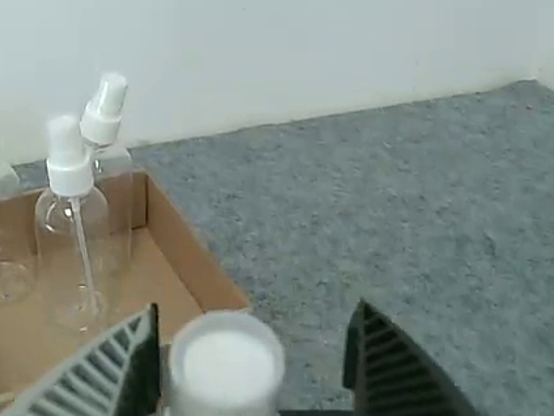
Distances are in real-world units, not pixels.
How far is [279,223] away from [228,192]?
0.060 metres

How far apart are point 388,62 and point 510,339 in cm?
34.8

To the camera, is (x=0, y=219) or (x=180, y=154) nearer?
(x=0, y=219)

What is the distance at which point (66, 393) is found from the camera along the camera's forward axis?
0.094m

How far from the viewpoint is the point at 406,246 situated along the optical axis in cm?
51.4

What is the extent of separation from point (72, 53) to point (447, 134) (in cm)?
39.3

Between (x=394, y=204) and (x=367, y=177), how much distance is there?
0.132ft

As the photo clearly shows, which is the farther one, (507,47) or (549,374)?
(507,47)

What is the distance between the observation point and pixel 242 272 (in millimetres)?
463

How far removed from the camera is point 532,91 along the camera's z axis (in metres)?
0.744

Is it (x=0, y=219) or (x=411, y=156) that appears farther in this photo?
(x=411, y=156)

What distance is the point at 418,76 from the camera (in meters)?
0.713

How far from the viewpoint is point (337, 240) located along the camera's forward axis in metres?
0.504

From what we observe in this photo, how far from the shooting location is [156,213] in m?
0.453

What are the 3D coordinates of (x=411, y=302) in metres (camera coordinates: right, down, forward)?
(0.103, 0.072, 0.463)

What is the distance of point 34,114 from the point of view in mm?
522

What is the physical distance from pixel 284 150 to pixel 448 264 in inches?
7.54

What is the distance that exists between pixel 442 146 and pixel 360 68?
0.400 feet

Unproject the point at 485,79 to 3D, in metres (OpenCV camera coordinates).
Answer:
(0.257, -0.159, 0.769)

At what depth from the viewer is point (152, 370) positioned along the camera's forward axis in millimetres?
118

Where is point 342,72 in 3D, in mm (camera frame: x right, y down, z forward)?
(71, -147, 657)
